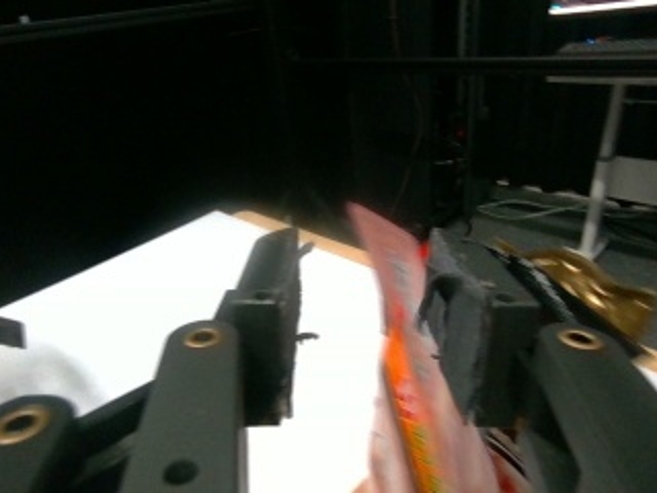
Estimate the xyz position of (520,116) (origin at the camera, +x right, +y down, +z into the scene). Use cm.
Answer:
(90.7, -61.8, 212.3)

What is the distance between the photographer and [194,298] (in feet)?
1.977

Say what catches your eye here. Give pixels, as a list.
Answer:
- orange snack packet [409,360]

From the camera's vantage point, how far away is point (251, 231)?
769 millimetres

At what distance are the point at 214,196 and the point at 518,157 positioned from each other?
59.08 inches

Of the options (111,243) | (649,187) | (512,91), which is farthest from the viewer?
(512,91)

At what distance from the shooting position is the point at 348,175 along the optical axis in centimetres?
171.1

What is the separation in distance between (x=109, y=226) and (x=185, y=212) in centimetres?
27.9

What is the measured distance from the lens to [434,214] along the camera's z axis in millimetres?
1893

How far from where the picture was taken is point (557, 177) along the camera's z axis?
2.146 metres

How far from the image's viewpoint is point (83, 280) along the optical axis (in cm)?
67.5

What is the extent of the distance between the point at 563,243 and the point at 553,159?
1.687ft

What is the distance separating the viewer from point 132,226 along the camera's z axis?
143.1cm

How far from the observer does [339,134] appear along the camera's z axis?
1637 millimetres

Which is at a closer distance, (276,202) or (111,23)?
(111,23)

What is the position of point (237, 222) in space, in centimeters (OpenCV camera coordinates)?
(-16.5, -4.3, 80.2)

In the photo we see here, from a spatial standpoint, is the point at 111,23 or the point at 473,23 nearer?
the point at 111,23

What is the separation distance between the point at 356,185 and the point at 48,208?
1.050 m
